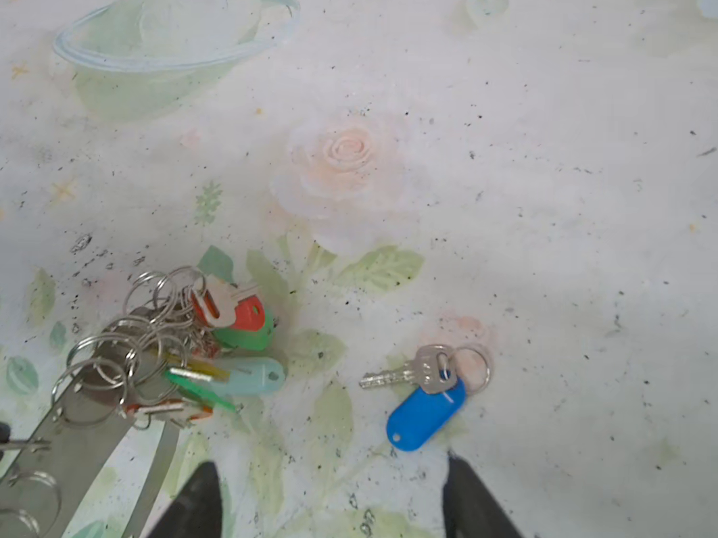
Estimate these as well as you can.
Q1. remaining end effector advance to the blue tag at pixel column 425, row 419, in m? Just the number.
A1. 0.107

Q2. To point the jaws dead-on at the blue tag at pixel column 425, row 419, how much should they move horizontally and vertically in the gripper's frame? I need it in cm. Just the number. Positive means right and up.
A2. +5.2, -10.3

